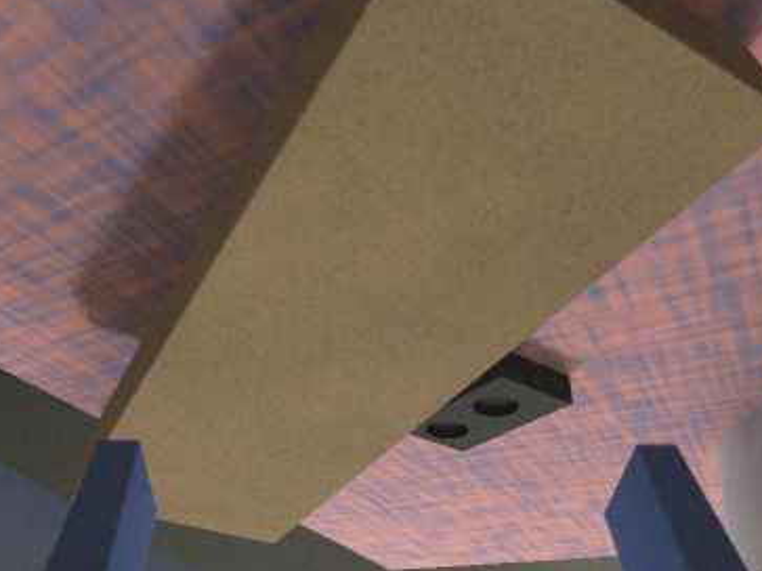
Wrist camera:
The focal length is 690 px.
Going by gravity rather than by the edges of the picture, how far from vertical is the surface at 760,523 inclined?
5 deg

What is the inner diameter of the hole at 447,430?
19 mm

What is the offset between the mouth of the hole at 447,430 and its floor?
5 mm

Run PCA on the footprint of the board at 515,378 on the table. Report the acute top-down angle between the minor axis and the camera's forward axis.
56 deg

